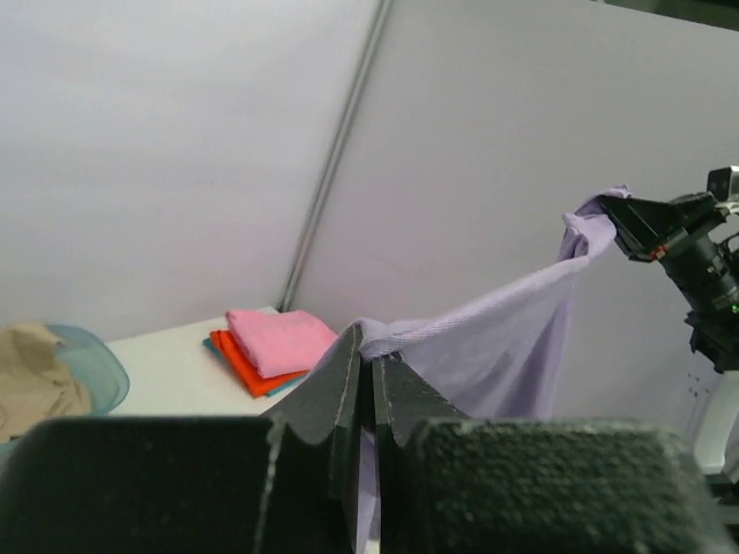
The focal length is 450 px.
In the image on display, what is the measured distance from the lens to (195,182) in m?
0.905

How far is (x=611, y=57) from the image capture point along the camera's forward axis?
2.700ft

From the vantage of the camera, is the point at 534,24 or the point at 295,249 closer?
the point at 534,24

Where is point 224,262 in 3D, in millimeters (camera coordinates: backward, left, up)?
(-1079, 352, 52)

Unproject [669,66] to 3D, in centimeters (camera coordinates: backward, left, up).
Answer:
(-77.8, -51.5, 37.8)

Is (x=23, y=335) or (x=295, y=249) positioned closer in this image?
(x=23, y=335)

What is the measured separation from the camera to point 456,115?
99.4 cm

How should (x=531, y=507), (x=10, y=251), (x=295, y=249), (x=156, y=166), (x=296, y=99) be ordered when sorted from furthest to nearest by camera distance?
(x=295, y=249) → (x=296, y=99) → (x=156, y=166) → (x=10, y=251) → (x=531, y=507)

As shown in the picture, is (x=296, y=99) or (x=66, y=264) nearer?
(x=66, y=264)

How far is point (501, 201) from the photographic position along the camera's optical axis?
959 mm

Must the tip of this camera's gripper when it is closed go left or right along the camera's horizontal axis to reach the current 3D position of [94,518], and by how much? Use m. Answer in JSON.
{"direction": "left", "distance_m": 0.017}

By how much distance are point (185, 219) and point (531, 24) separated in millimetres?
801

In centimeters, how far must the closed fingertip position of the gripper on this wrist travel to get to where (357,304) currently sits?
105.4

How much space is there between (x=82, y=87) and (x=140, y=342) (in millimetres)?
517

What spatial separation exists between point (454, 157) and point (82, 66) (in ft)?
2.302

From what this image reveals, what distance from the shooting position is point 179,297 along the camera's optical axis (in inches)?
40.45

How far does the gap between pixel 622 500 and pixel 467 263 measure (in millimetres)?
1008

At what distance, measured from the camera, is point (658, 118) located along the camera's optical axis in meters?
0.793

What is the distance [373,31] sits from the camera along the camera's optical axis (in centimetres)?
106.8

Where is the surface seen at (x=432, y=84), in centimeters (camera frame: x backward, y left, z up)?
(-101.8, -13.5, 45.0)

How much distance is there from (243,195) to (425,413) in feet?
3.314

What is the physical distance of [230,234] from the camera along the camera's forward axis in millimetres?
1051

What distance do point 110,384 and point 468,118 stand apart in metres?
0.871

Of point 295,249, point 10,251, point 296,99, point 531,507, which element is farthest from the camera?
point 295,249

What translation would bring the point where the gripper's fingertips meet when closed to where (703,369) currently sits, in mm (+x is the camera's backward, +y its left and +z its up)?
(-441, -439, -96)

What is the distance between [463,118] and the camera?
98.5 cm

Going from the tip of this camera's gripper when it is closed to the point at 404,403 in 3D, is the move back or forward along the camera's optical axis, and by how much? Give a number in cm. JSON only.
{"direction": "back", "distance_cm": 6.6}
